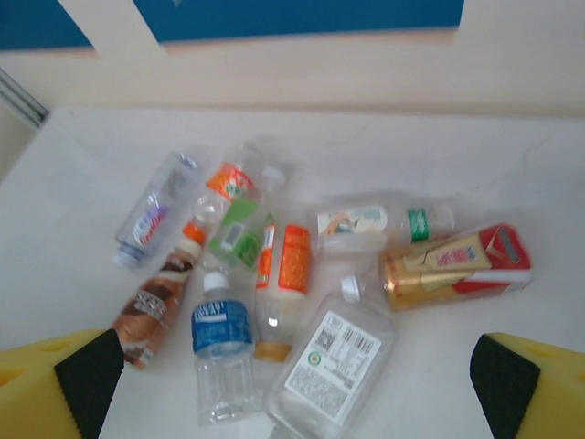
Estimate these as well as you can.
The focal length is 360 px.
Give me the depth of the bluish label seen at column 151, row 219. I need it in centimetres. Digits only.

48.0

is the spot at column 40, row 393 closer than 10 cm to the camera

Yes

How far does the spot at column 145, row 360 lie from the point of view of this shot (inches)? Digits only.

15.8

